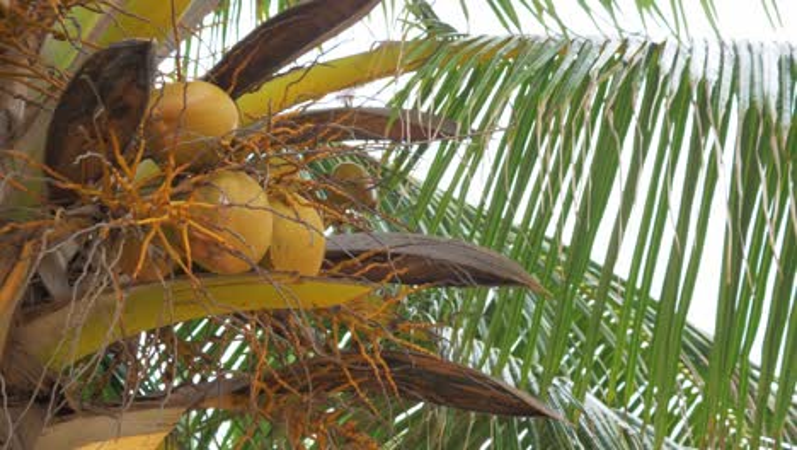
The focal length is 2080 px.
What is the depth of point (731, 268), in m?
5.45
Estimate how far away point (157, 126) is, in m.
4.14
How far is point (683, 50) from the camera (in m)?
5.84
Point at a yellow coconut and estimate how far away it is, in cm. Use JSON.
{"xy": [229, 222], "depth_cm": 402.9}
